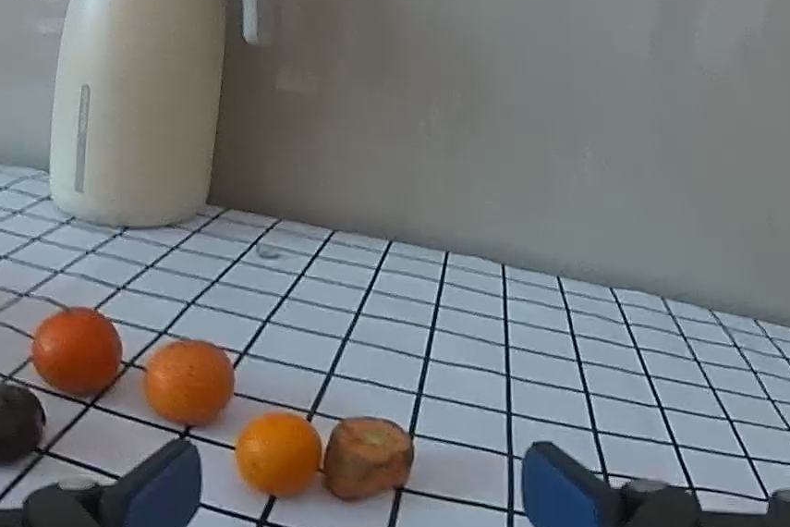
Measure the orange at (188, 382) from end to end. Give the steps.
Real size ≈ 4.0 cm
Edges: (143, 382), (234, 382)
Size in the image = 234 - 143 = 91 px
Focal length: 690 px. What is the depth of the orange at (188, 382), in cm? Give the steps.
Distance = focal length · real size / size in the image = 690 · 4.0 / 91 = 30.3 cm
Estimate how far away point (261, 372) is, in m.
0.352
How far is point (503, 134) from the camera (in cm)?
55.1
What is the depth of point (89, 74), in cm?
45.9
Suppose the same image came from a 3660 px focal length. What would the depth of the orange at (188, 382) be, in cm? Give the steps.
Distance = focal length · real size / size in the image = 3660 · 4.0 / 91 = 160.9 cm
